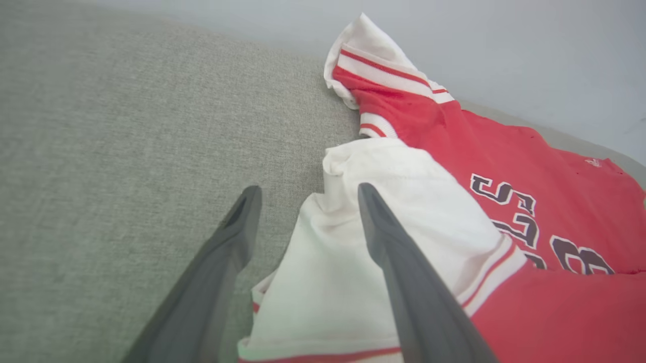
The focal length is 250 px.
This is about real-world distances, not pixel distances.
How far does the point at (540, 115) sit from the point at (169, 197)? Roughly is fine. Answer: 0.65 meters
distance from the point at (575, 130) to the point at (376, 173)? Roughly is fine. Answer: 0.67 meters
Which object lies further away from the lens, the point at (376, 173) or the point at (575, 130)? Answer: The point at (575, 130)
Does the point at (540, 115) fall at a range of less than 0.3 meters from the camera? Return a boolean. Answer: False
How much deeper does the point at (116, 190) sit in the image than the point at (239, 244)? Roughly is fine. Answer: 0.04 meters
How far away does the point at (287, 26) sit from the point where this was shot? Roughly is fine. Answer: 0.36 meters
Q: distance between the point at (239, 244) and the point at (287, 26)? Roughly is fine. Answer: 0.37 meters
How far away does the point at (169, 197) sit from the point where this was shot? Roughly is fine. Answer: 0.13 meters
